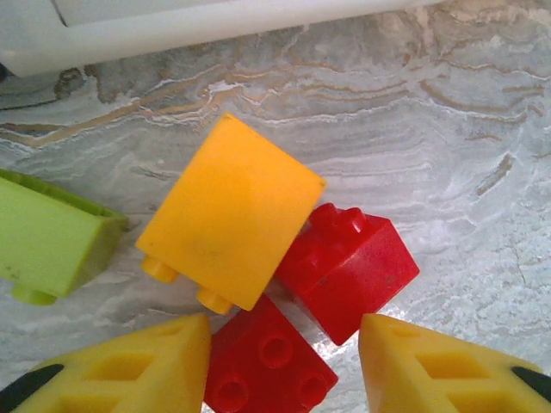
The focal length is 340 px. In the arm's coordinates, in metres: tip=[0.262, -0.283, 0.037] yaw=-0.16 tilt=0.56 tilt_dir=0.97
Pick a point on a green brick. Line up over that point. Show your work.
Green brick: pixel (47, 241)
Spot straight below the gripper: (284, 334)
Error right in the image: about -0.055 m
Error up in the image: about 0.028 m
Image right, in the arm's axes = (cos(yaw), sin(yaw)) = (cos(-0.16), sin(-0.16)) = (0.987, -0.159)
Image up, in the arm's axes = (-sin(yaw), cos(yaw)) = (0.159, 0.987)
Move = error right * image right + error up * image up = -0.055 * (0.987, -0.159) + 0.028 * (0.159, 0.987) = (-0.050, 0.036) m
Target = tip + move = (0.262, -0.283) + (-0.050, 0.036) = (0.212, -0.247) m
Distance to move = sqrt((-0.050)^2 + 0.036^2) = 0.062 m
Lined up already (within 0.02 m)? 0.062 >= 0.02, so no
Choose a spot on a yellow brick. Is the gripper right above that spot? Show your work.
Yellow brick: pixel (231, 211)
Spot straight below the gripper: (284, 334)
Error right in the image: about -0.016 m
Error up in the image: about 0.034 m
Image right, in the arm's axes = (cos(yaw), sin(yaw)) = (cos(-0.16), sin(-0.16)) = (0.987, -0.159)
Image up, in the arm's axes = (-sin(yaw), cos(yaw)) = (0.159, 0.987)
Move = error right * image right + error up * image up = -0.016 * (0.987, -0.159) + 0.034 * (0.159, 0.987) = (-0.010, 0.036) m
Target = tip + move = (0.262, -0.283) + (-0.010, 0.036) = (0.252, -0.247) m
Distance to move = sqrt((-0.010)^2 + 0.036^2) = 0.037 m
Lined up (within 0.02 m)? 0.037 >= 0.02, so no
